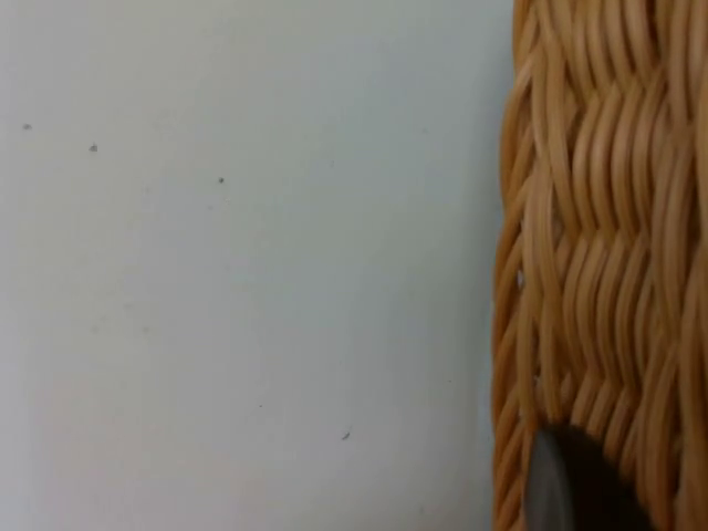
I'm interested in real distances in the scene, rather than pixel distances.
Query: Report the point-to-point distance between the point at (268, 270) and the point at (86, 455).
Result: 2.6 inches
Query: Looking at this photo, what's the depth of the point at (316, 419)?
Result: 8.3 inches
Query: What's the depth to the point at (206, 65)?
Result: 6.9 inches
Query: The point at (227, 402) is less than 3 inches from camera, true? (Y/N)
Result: N
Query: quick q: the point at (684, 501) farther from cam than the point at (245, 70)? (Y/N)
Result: N
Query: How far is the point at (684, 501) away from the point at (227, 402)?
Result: 4.9 inches
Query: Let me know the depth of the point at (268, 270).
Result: 7.6 inches
